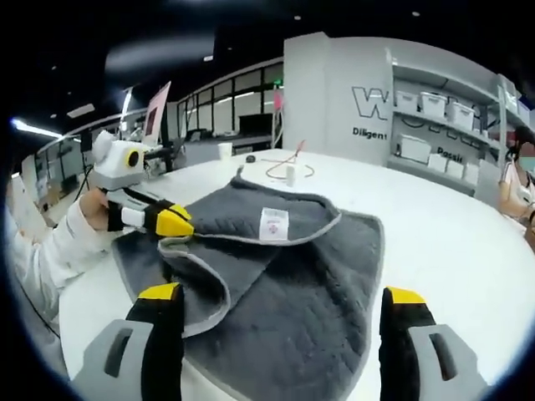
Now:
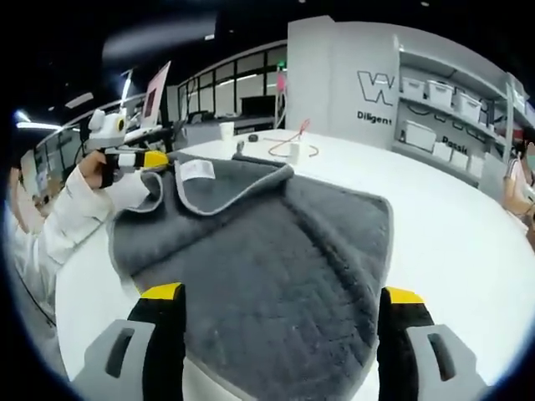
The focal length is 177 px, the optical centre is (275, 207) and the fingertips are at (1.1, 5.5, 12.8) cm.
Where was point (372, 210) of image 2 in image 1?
[364, 229]
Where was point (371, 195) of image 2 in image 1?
[363, 214]
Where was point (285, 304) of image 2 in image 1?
[281, 318]
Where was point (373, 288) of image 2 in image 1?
[362, 303]
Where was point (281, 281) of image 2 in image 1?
[277, 299]
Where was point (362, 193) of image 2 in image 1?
[354, 213]
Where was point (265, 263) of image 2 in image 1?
[262, 282]
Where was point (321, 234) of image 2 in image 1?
[314, 254]
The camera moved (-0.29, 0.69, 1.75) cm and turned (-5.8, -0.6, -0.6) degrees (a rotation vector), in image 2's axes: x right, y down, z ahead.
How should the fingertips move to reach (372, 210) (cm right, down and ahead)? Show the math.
In image 1: (364, 229)
Lens distortion: too large to triangulate
Estimated depth ≈ 24.8 cm
Right of the camera ≈ 15.2 cm
Down from the camera ≈ 0.5 cm
Offset = (right, down, depth) − fingertips = (15.2, 0.5, 24.8) − (1.1, 5.5, 12.8) = (14.1, -5.0, 12.0) cm
Is that point where the fingertips would close? no
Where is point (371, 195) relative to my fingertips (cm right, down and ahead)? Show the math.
In image 1: (363, 214)
Lens distortion: too large to triangulate
Estimated depth ≈ 28.1 cm
Right of the camera ≈ 17.0 cm
Down from the camera ≈ -2.2 cm
Offset = (right, down, depth) − fingertips = (17.0, -2.2, 28.1) − (1.1, 5.5, 12.8) = (15.9, -7.7, 15.3) cm
Is that point where the fingertips would close? no
